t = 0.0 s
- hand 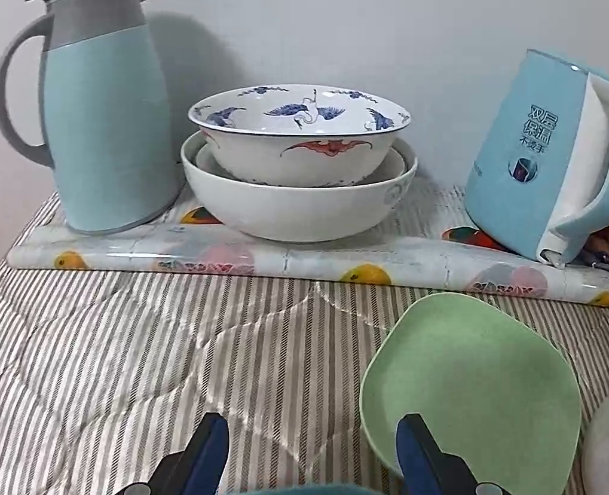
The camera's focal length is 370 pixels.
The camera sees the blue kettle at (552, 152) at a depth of 10.1in.
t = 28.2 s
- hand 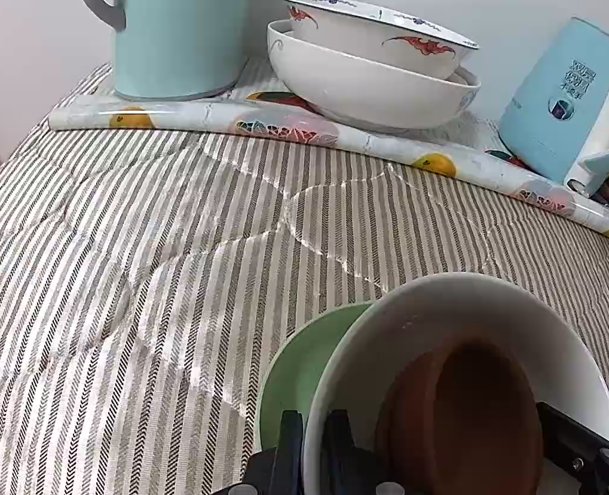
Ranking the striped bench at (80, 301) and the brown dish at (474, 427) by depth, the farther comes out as the striped bench.
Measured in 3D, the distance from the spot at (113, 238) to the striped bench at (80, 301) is 1.8in.
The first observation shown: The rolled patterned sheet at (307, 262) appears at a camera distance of 10.6in.
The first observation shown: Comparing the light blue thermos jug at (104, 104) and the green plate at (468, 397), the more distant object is the light blue thermos jug.
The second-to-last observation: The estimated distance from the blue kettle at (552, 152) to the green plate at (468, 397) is 8.6in.
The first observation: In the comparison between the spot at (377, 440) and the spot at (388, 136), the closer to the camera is the spot at (377, 440).
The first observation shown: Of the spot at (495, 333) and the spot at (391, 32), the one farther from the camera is the spot at (391, 32).
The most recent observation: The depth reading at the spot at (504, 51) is 14.6in.
